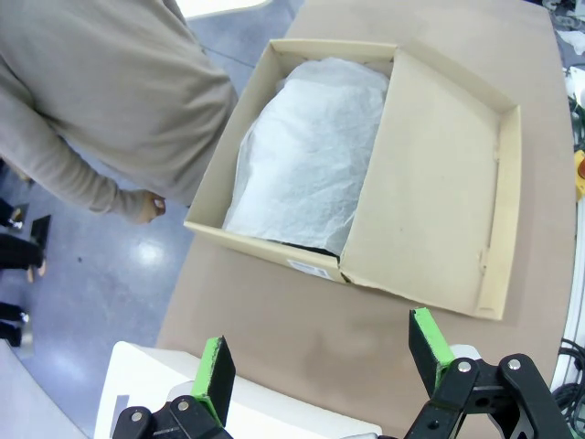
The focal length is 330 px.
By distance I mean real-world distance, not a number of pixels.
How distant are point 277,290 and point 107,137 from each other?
38.9 centimetres

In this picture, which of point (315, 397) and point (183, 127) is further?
point (183, 127)

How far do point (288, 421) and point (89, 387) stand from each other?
2.094 m

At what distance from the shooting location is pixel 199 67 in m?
0.565

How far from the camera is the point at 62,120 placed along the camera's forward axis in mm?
436

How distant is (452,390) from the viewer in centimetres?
7.6

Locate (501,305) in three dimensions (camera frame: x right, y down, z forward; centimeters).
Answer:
(26.1, 10.1, 35.1)

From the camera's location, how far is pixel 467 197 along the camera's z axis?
40.3 centimetres

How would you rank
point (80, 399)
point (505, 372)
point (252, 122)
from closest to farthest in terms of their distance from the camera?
point (505, 372) < point (252, 122) < point (80, 399)

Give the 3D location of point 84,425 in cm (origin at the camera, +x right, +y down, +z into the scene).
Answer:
(-140.3, 135.2, 163.0)

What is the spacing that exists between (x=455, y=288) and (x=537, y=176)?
0.784ft

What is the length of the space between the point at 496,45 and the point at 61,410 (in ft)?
9.665

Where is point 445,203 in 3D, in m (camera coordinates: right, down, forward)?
(0.193, -0.027, 0.390)

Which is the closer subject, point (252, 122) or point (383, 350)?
point (383, 350)

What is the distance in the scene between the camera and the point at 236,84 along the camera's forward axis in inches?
74.46

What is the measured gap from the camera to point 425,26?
56.3 cm

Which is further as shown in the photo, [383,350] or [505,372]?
[383,350]

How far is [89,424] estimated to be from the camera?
162.0 centimetres

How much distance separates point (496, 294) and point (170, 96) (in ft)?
1.967

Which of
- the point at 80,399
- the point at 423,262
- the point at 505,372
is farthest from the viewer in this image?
the point at 80,399

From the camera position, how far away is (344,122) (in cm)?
43.8

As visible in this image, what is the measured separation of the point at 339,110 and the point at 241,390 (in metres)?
0.393

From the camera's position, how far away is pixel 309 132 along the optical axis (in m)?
0.442
